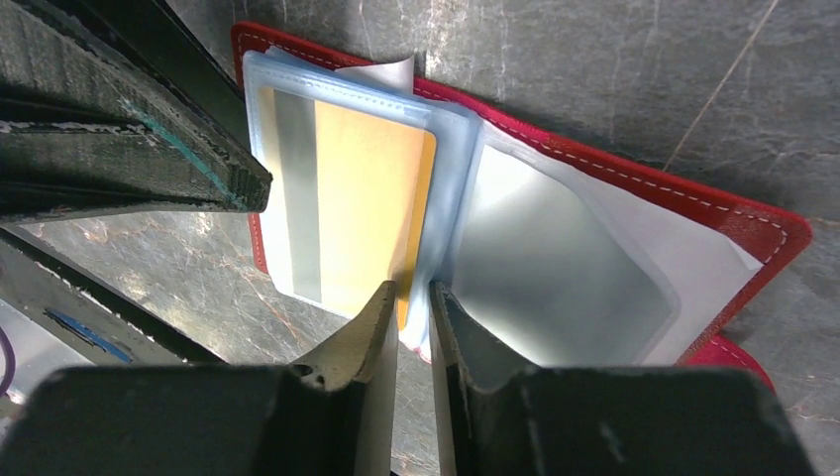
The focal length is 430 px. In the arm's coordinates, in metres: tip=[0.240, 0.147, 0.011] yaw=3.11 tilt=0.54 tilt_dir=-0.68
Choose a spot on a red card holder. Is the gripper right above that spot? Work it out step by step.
Red card holder: at (771, 232)
Where the gripper would land: (414, 288)
Offset right in the image: about 0.088 m
Offset up in the image: about 0.046 m
Image right, in the arm's axes = (cos(yaw), sin(yaw)) = (cos(3.11), sin(3.11)) = (-1.000, 0.032)
Image up, in the arm's axes = (-sin(yaw), cos(yaw)) = (-0.032, -1.000)
Move = offset right * image right + offset up * image up = 0.088 * (-1.000, 0.032) + 0.046 * (-0.032, -1.000) = (-0.089, -0.043) m
Goal = tip + move = (0.240, 0.147) + (-0.089, -0.043) = (0.151, 0.104) m
Distance to move = sqrt((-0.089)^2 + (-0.043)^2) = 0.099 m
Lined up (within 0.02 m)? 0.099 >= 0.02, so no
